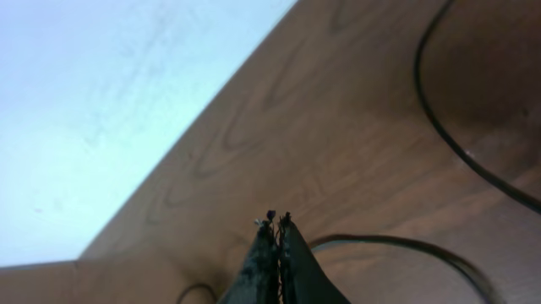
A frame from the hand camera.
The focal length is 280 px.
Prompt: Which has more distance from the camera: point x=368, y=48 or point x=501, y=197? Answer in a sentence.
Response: Point x=368, y=48 sits farther back.

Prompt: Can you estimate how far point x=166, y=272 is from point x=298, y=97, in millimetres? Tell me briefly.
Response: Straight line: 405 mm.

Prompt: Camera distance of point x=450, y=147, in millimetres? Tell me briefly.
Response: 238 mm.

